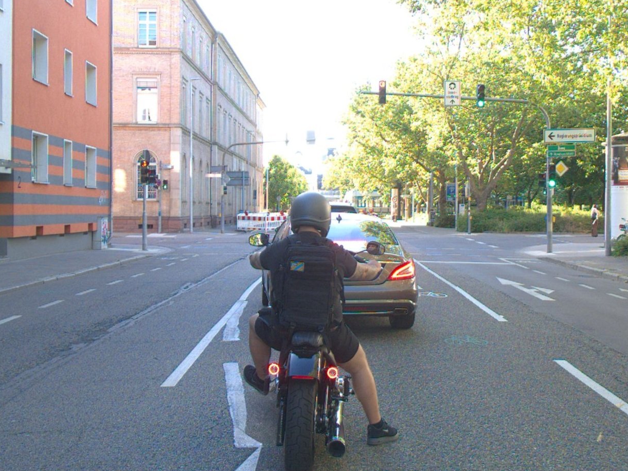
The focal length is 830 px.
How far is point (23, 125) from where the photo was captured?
74.5ft

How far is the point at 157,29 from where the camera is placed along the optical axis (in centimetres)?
4830

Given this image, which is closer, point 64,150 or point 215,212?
point 64,150

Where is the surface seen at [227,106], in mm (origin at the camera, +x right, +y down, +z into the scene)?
(-7002, -9992, 67595)

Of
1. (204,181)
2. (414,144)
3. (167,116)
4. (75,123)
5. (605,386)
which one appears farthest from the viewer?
(414,144)

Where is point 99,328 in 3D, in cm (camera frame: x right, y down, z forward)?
(-282, 117, 1113)

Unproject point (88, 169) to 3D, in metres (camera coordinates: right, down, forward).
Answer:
(-7.98, -2.23, 29.71)

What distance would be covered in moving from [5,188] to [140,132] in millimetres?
26670

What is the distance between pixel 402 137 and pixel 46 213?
160 ft

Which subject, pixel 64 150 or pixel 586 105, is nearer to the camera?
pixel 64 150

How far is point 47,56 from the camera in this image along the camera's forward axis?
24.7 m

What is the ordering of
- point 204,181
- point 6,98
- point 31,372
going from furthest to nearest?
1. point 204,181
2. point 6,98
3. point 31,372

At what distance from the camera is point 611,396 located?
689cm

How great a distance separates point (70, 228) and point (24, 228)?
161 inches

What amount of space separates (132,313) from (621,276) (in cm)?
1243

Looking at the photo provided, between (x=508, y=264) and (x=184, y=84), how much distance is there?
101 ft

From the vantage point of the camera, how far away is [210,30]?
58353mm

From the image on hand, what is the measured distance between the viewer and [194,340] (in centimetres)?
982

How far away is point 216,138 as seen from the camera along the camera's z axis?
6079 cm

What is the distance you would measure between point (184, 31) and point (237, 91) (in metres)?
25.0

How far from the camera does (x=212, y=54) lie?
6042 cm

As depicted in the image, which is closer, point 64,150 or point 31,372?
point 31,372

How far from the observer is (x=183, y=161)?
5071 cm
